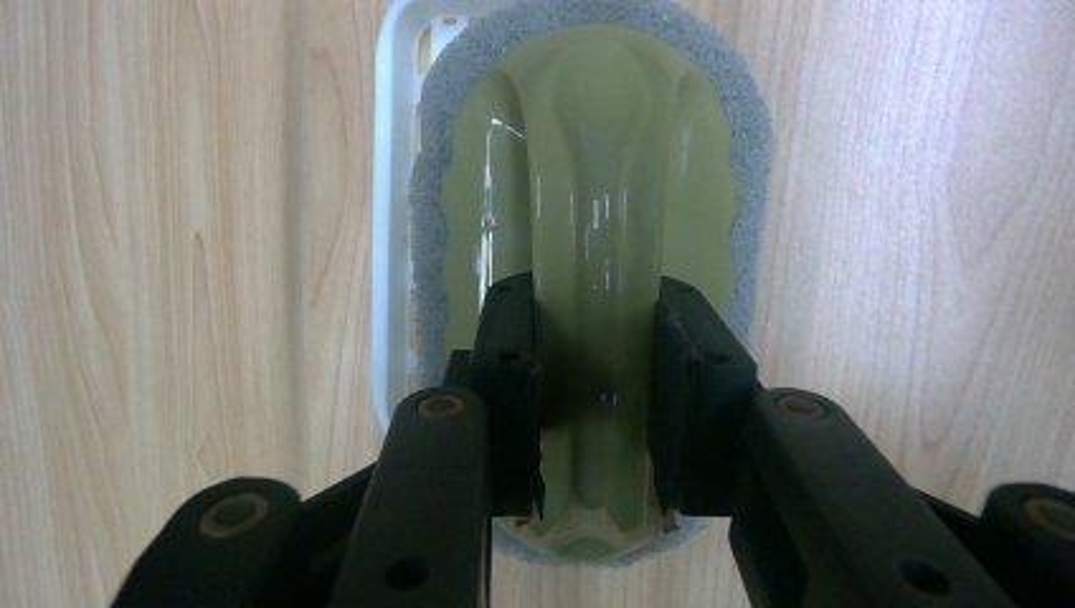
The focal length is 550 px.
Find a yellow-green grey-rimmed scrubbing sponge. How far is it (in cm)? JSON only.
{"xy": [495, 46], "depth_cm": 11.4}
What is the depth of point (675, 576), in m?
0.205
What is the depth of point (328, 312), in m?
0.222
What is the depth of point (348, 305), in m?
0.219
